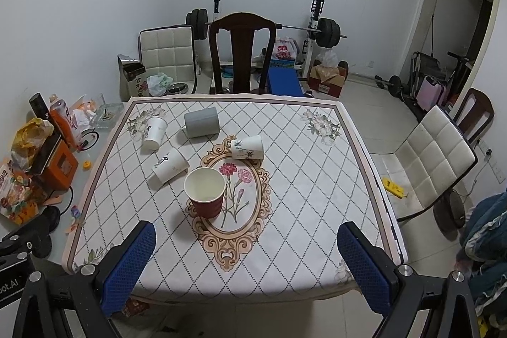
Please say whether the grey cup at 203,121 is too wide for gripper fingers that open to 56 mm. True or false? Answer: True
Toward the dotted-diamond cloth at 315,179, how far does the grey cup at 203,121 need to go in each camera direction: left/right, up/down, forward/back? Use millimeters. Answer: right: 323 / down: 167 / back: 34
I need the image direction: is the grey cup at 203,121 up or down from the red paper cup at 205,184 in this shot? Answer: up
